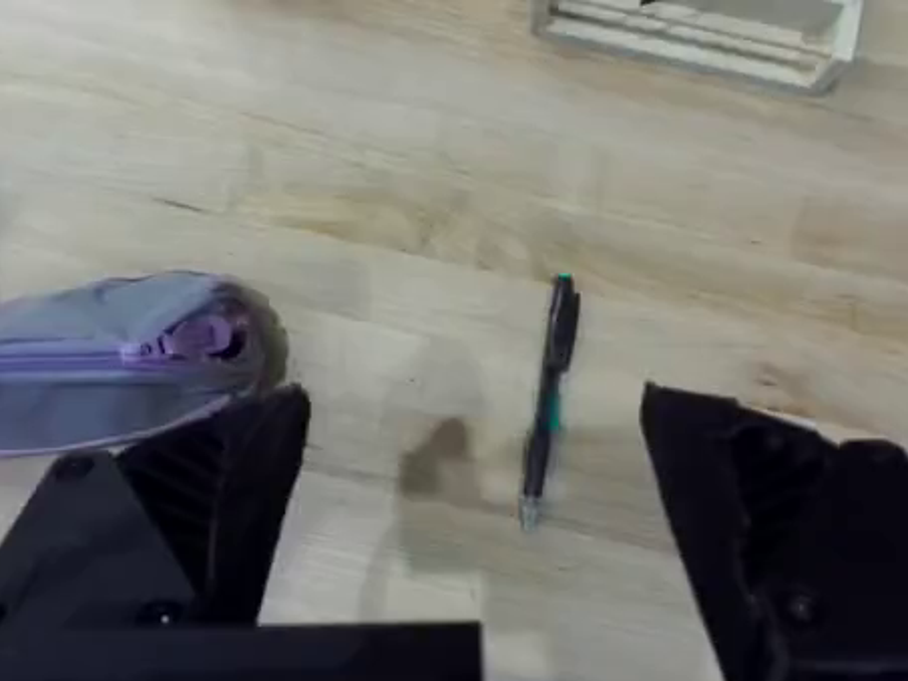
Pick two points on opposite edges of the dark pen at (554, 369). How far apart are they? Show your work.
Physical span ~ 14.6 cm
Edge pixels: (527, 527), (570, 276)
Span in the image = sqrt((570 - 527)**2 + (527 - 276)**2) = 255 px
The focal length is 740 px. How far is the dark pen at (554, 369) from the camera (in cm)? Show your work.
Depth = focal length * physical span / span in the image = 740 * 14.6 / 255 = 42.4 cm
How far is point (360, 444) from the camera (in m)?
0.420
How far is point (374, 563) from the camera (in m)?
0.410
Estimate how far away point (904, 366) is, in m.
0.425
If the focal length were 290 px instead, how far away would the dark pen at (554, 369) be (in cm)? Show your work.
Depth = focal length * physical span / span in the image = 290 * 14.6 / 255 = 16.6 cm
